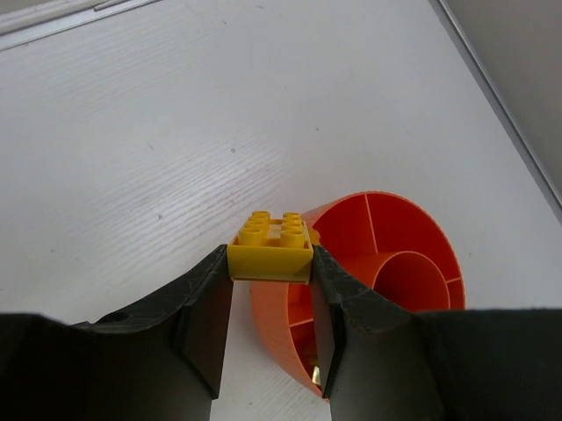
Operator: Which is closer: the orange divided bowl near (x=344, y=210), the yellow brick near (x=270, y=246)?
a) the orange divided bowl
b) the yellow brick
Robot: b) the yellow brick
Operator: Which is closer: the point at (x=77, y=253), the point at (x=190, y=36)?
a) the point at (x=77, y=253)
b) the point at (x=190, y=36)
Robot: a) the point at (x=77, y=253)
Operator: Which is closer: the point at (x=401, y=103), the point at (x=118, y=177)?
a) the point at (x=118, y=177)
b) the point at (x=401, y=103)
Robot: a) the point at (x=118, y=177)
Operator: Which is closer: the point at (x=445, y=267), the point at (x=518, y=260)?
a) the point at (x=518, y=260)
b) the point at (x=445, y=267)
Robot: b) the point at (x=445, y=267)
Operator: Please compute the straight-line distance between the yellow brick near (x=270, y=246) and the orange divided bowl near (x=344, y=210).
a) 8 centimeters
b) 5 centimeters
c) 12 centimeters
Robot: c) 12 centimeters
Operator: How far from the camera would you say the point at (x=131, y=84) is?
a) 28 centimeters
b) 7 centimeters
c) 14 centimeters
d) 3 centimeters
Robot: a) 28 centimeters
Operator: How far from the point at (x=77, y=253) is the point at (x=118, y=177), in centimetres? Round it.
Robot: 6 centimeters
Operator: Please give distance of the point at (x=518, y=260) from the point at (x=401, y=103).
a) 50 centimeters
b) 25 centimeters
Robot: b) 25 centimeters
